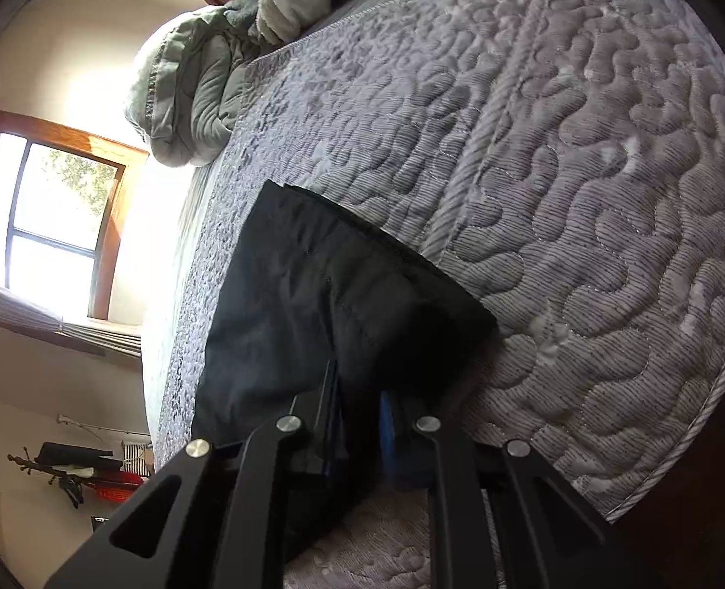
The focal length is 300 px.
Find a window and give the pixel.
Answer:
(53, 221)

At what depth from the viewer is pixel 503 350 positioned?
0.373 ft

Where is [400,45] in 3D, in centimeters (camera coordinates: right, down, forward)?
(3.4, -22.0, 19.1)

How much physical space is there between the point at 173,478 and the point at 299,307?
0.385 feet

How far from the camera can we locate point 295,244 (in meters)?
0.177

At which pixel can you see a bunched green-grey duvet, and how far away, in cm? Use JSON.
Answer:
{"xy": [188, 76], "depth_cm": 58.4}

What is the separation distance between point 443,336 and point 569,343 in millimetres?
51

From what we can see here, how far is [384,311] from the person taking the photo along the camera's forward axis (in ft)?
0.377

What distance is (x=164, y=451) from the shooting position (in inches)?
25.06

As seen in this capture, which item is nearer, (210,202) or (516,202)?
(516,202)

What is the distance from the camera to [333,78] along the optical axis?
0.265 m

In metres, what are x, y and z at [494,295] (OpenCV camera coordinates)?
(0.059, 0.000, 0.122)

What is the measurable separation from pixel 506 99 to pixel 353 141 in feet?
0.386

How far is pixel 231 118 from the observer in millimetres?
655

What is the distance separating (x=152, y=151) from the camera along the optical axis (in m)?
0.656

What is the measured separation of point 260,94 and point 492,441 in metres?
0.699

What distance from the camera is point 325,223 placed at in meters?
0.167

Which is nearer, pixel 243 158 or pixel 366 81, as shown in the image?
pixel 366 81

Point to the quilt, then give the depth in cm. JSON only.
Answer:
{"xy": [573, 211], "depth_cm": 9.5}

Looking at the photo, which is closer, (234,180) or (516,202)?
(516,202)
